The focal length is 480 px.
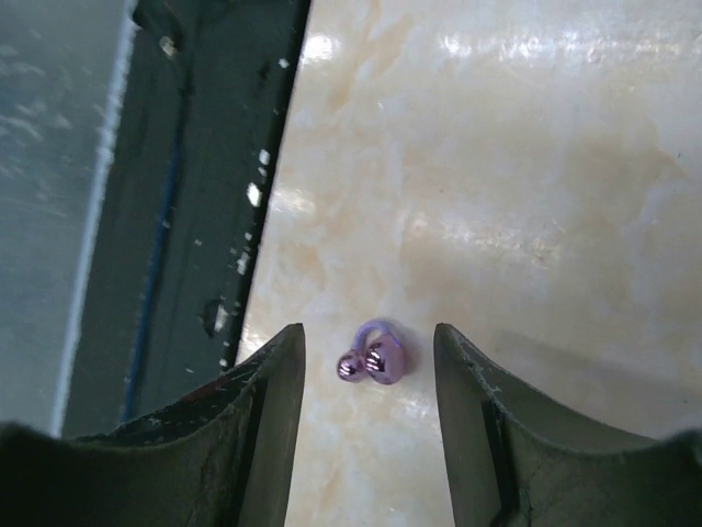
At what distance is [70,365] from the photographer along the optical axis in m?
0.298

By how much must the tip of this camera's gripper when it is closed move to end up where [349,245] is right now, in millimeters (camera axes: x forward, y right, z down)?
(55, -6, -29)

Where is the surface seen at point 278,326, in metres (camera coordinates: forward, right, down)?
(0.222, -0.033, 0.029)

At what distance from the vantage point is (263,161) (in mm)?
230

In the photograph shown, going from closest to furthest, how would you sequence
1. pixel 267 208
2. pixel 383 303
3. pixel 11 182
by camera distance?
1. pixel 383 303
2. pixel 267 208
3. pixel 11 182

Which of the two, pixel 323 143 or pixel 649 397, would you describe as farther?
pixel 323 143

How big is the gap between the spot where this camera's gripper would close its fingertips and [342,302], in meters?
0.057

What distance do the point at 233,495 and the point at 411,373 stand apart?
12.2 centimetres

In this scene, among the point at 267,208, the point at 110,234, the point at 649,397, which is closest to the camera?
the point at 649,397

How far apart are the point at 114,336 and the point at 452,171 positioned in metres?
0.210

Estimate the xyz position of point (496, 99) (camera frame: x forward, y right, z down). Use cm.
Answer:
(17.3, 5.4, -6.1)

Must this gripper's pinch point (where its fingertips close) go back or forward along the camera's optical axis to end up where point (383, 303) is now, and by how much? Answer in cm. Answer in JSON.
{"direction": "forward", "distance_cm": 4.6}

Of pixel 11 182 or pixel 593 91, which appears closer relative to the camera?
pixel 593 91

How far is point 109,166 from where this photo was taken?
283 mm

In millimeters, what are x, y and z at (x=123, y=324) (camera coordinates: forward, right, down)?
(270, -126, 34)

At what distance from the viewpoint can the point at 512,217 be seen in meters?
0.168

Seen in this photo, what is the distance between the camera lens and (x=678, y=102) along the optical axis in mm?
142

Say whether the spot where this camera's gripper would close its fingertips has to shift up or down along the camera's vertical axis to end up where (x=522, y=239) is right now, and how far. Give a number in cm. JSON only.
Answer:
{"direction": "up", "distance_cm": 3.0}

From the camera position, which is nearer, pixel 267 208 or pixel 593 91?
pixel 593 91

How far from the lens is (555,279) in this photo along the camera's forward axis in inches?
6.28

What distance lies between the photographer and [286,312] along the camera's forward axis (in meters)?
0.220

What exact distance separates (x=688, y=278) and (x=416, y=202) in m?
0.097

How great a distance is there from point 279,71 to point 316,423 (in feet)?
0.535

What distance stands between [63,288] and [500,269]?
0.882 feet

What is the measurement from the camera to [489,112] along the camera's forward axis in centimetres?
17.4

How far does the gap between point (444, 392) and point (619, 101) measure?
113 millimetres

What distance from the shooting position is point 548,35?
16.4cm
